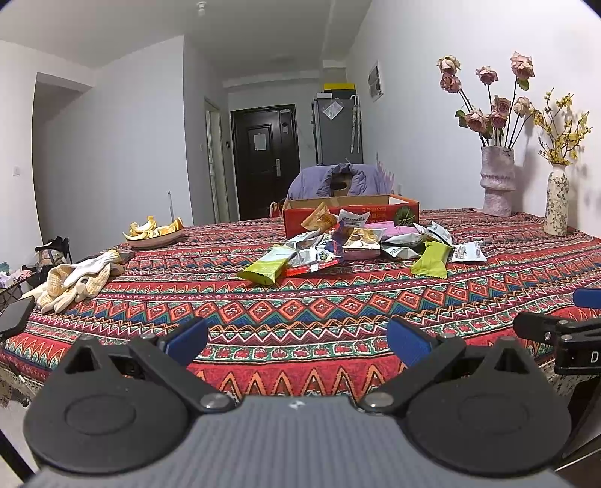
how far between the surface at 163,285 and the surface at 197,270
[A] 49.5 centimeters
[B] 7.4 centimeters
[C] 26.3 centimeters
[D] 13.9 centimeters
[B] 7.4 centimeters
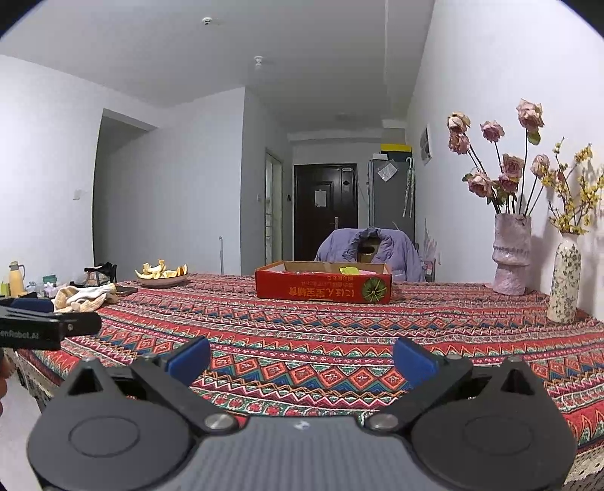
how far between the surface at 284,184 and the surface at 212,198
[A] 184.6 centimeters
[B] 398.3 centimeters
[A] 184.6 centimeters
